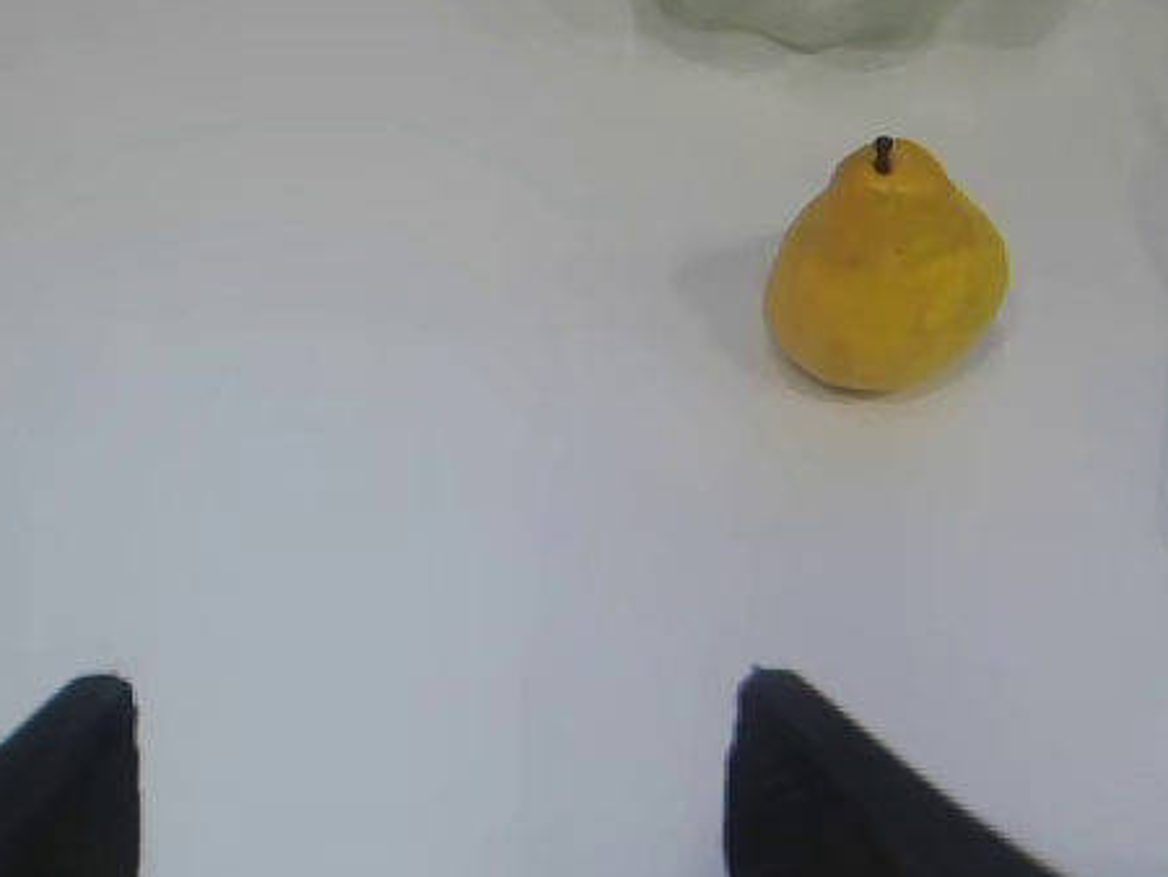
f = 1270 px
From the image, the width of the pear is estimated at 70 mm.
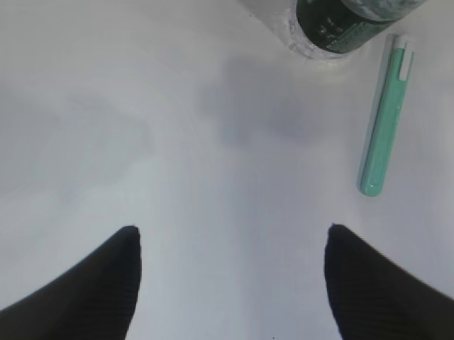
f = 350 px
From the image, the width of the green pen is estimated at 16 mm.
